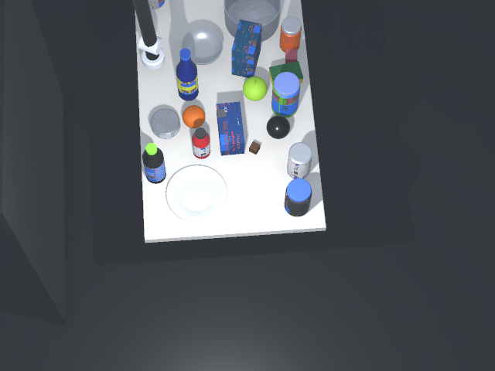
the surface at (42, 267) distance from the bottle at (186, 76) = 0.8 metres
closer to camera (the ball at (278, 127) vs the surface at (260, 249)) = the ball at (278, 127)
camera range to the bowl at (203, 45) = 3.2 metres
the plate at (196, 193) depth value = 3.0 metres
depth to the bottle at (186, 76) = 3.0 metres
the surface at (170, 184) depth from viewpoint = 3.0 metres
